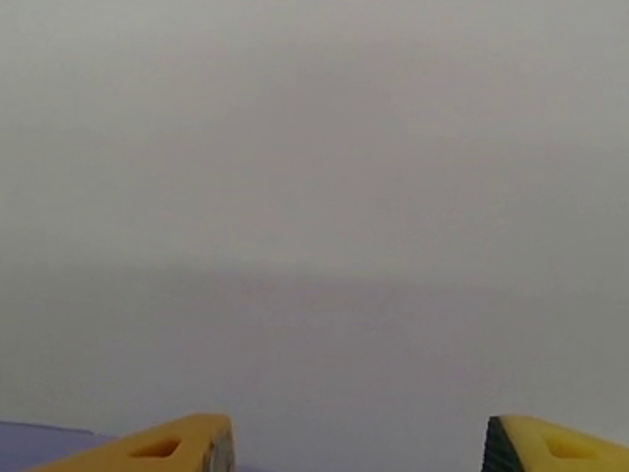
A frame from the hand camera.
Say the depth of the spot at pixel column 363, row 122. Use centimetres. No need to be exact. Around 31 centimetres.
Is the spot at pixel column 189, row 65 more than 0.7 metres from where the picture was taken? No.
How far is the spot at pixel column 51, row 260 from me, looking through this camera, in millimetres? Around 320 millimetres.
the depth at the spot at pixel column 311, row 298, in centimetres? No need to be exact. Around 28 centimetres.
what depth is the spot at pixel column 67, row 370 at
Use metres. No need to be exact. Around 0.30 metres.
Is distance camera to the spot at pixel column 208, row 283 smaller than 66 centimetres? Yes.
